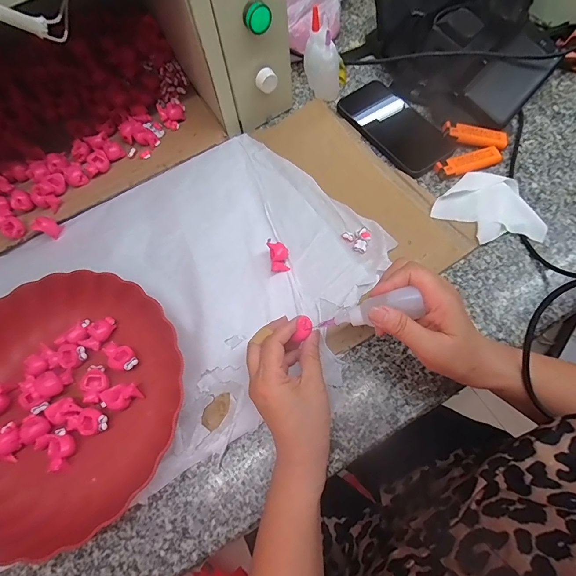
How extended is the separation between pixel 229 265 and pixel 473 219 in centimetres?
29.0

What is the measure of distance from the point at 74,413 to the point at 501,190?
20.61 inches

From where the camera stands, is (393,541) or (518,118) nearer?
(393,541)

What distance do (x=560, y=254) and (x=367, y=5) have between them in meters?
0.519

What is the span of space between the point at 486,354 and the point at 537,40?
18.23 inches

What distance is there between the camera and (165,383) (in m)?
0.360

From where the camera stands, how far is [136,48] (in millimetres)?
498

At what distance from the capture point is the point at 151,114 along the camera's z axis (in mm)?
491

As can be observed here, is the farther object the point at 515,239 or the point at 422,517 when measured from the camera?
the point at 515,239

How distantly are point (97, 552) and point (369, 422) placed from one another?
0.894 ft

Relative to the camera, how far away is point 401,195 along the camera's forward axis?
43.2 centimetres

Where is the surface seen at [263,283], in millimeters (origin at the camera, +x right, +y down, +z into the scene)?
(-28, -5, 390)

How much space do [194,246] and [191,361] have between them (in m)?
0.133

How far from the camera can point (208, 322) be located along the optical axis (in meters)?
0.372

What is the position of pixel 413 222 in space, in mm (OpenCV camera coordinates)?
(149, -78, 414)

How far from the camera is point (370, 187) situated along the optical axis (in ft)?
1.436

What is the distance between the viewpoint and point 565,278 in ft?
1.241

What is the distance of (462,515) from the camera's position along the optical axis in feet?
0.739

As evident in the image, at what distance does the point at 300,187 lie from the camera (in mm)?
433

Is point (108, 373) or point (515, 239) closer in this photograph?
point (108, 373)

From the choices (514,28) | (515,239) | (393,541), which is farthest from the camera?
(514,28)

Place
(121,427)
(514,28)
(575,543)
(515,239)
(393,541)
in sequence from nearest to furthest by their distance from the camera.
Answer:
(575,543), (393,541), (121,427), (515,239), (514,28)

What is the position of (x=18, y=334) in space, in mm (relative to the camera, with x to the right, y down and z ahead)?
(-289, 50, 373)
